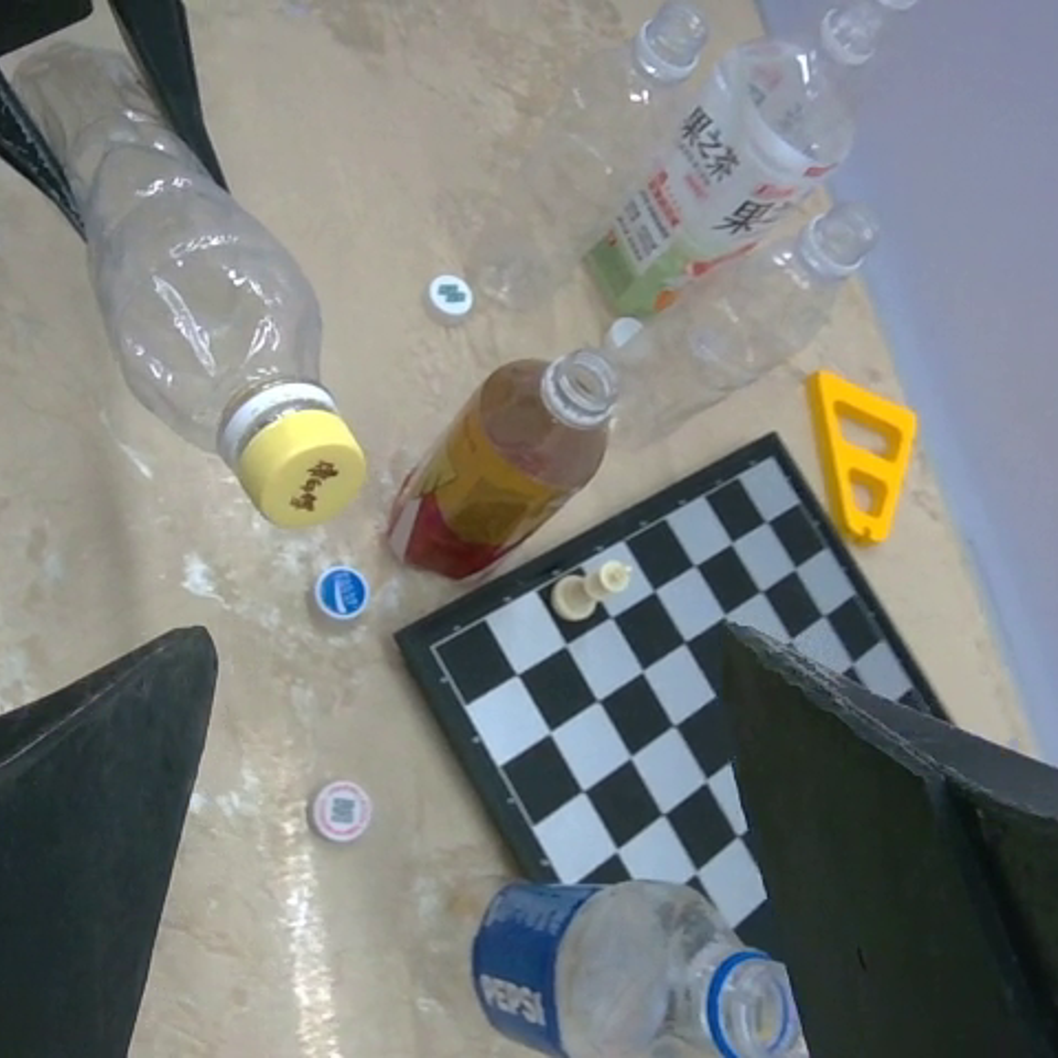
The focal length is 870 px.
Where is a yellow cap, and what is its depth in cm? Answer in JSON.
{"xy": [305, 463], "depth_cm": 21.0}
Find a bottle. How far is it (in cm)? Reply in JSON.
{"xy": [212, 314], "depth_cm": 22.4}
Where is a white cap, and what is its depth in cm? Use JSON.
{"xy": [338, 814], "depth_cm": 42.4}
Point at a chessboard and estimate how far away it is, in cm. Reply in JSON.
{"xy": [589, 726], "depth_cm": 47.6}
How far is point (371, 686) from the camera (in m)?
0.460
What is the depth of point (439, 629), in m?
0.463
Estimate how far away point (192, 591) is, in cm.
44.2
